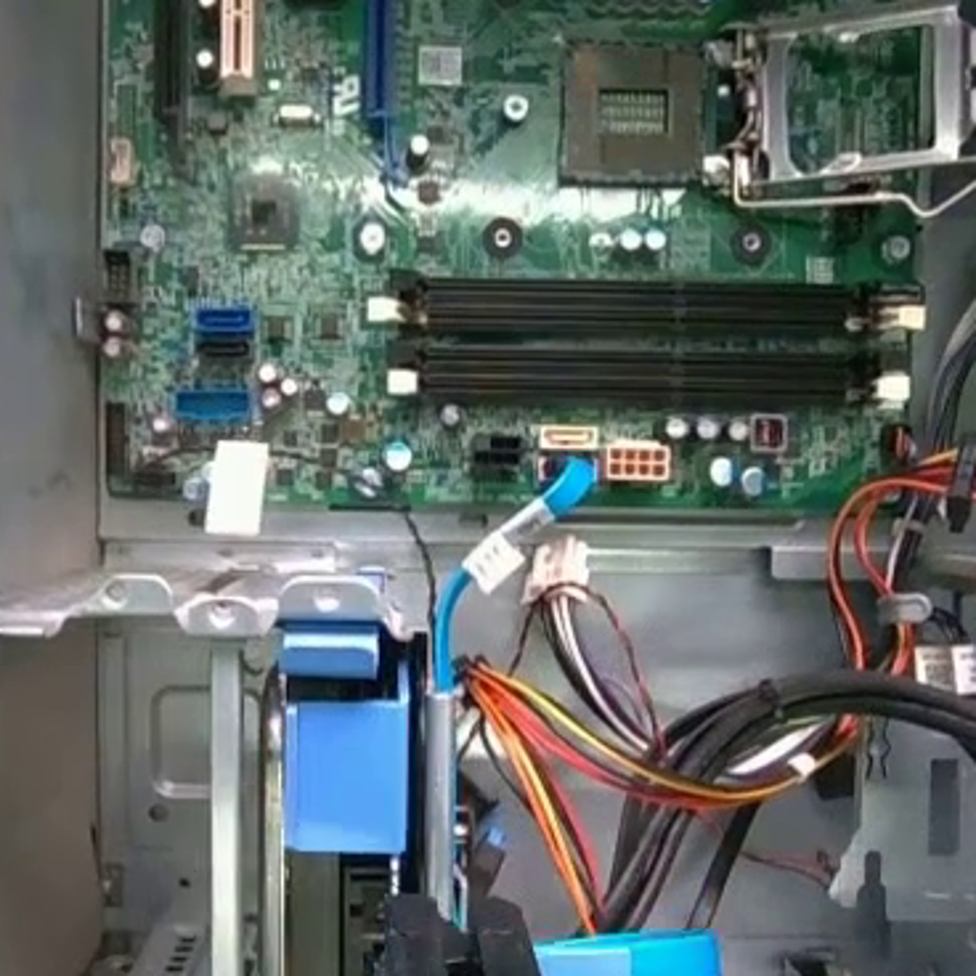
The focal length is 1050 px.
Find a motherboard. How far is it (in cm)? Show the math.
Location: (433, 247)
Edges: (101, 189), (894, 201)
Apparent size = √((894 − 101)² + (201 − 189)²) = 793 px
Physical size ≈ 23.6 cm
Depth = focal length × physical size ÷ apparent size = 1050 × 23.6 ÷ 793 = 31.2 cm
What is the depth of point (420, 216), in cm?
31.8
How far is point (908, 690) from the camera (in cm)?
25.9
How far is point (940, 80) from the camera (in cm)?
29.3
